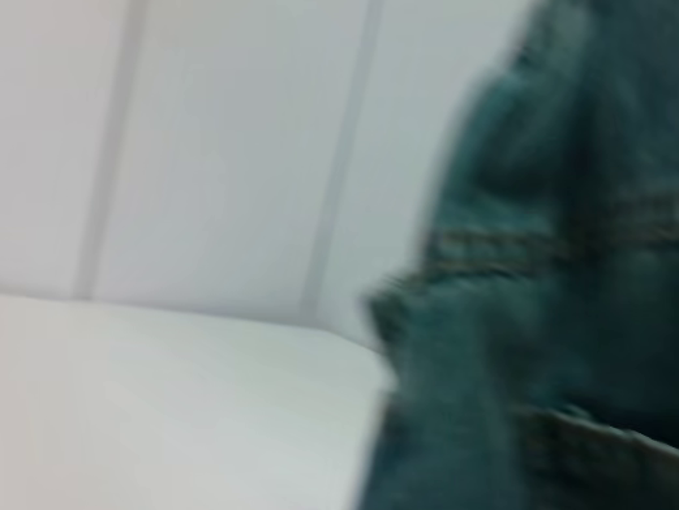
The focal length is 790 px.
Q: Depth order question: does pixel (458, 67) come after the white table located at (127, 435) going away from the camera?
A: Yes
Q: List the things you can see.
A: Blue denim fabric, white surface, pale panelled wall
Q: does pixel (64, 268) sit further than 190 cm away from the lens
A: No
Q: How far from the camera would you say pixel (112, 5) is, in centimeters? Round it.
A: 93
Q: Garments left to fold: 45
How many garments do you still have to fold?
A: 45 garments
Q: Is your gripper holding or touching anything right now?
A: I can't see my gripper in this view, so I can't tell whether it is holding or touching anything.
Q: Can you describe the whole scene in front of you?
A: A piece of blue denim with stitched seams fills the right side of my view, close up and blurry. Behind it are a plain white surface and a pale wall with grey vertical lines.
